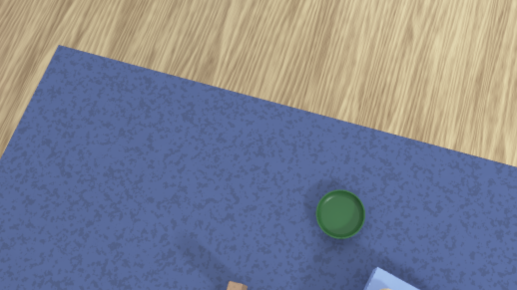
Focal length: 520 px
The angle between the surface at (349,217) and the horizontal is 0°.
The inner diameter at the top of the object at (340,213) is 62 millimeters.
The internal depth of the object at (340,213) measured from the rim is 10 millimeters.
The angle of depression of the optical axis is 71°.
